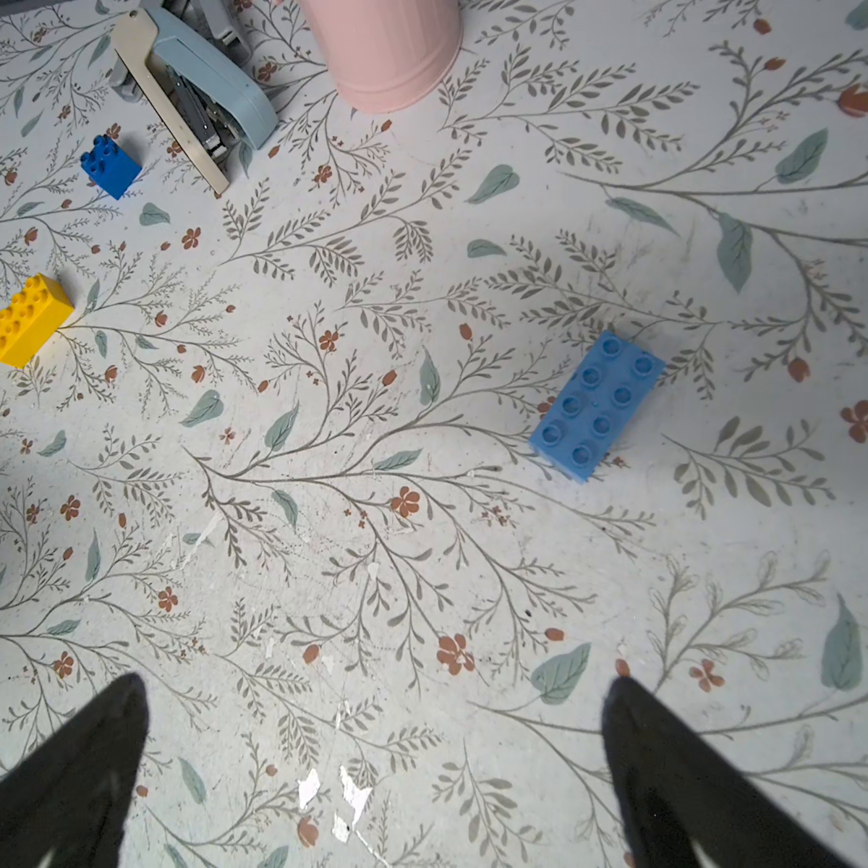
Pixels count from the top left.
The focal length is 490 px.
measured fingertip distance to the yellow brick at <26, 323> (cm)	40.1
